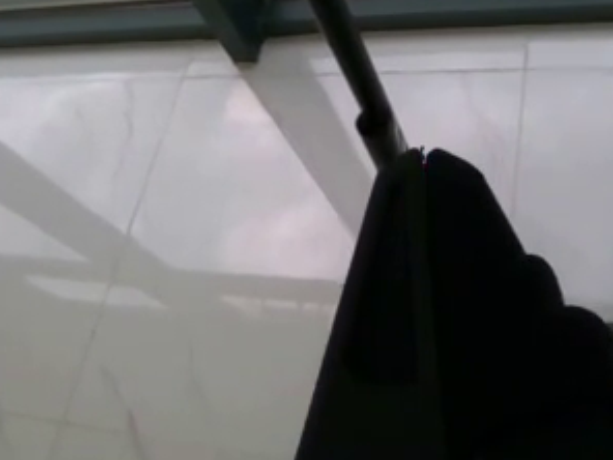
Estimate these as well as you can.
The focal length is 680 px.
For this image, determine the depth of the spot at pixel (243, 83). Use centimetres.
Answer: 138.9 cm
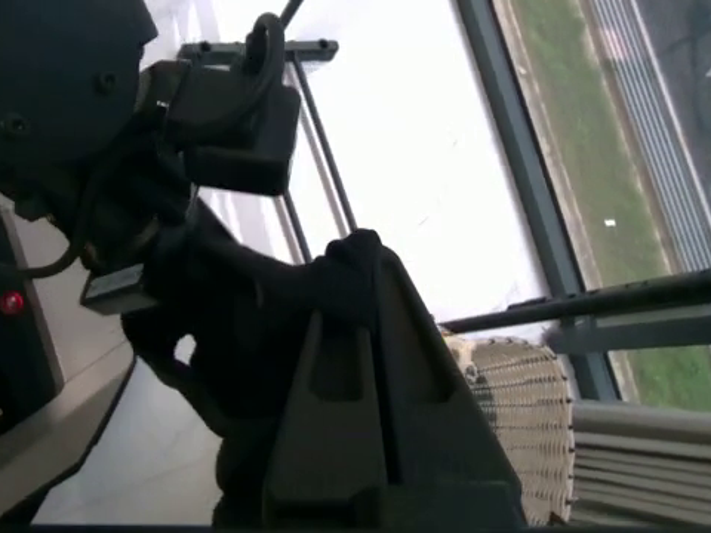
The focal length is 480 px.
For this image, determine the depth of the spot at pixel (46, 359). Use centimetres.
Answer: 58.3 cm
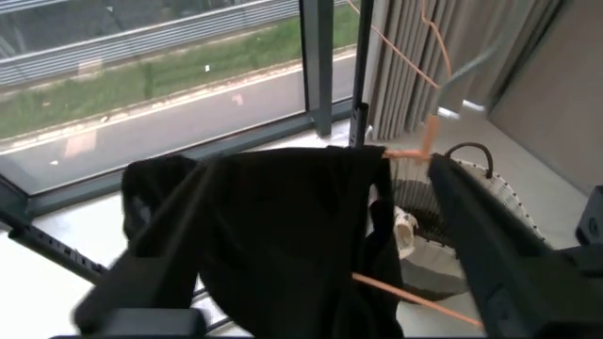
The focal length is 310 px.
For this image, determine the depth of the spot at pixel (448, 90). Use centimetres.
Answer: 136.1 cm
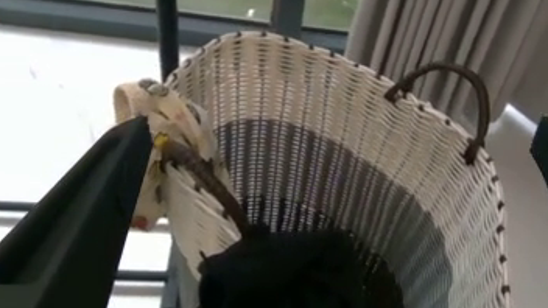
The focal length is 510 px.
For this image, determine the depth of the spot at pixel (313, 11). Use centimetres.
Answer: 134.9 cm
